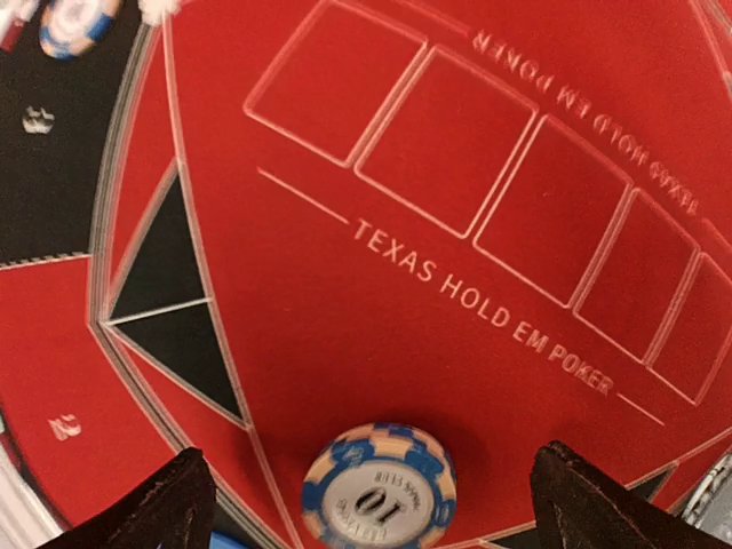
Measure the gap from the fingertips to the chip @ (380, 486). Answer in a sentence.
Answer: The chip @ (380, 486) sits 0.008 meters from the gripper's fingertips.
